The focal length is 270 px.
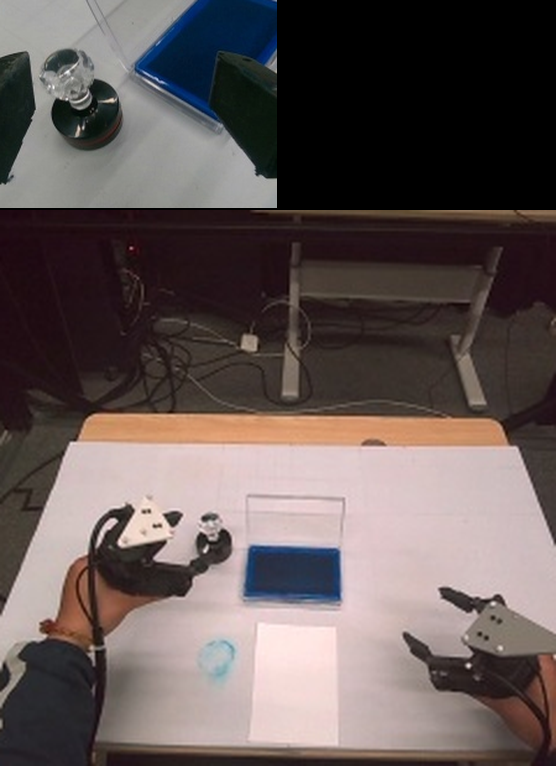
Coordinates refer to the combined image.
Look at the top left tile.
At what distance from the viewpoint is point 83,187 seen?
0.631 feet

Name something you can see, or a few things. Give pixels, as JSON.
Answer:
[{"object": "clear faceted knob", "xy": [85, 105]}]

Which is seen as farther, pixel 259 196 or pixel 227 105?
pixel 259 196

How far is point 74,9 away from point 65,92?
0.170m

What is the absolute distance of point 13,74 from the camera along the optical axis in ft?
0.282

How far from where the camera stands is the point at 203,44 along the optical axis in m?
0.232

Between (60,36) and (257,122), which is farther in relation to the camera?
(60,36)

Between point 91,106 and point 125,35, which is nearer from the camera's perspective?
point 91,106

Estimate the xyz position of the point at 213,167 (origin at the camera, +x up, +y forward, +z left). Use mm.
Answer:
(-44, 195, -51)

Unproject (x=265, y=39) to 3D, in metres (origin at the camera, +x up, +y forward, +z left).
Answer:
(0.054, 0.230, -0.104)

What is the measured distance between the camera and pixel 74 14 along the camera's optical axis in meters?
0.286

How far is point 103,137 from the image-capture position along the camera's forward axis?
0.641 feet

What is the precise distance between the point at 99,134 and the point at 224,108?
10.5 cm

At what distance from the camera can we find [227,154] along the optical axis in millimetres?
199

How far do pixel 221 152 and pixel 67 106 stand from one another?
116mm

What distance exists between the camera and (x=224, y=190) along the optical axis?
0.615 ft

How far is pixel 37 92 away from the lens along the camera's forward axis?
237 millimetres

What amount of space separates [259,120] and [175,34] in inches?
6.47
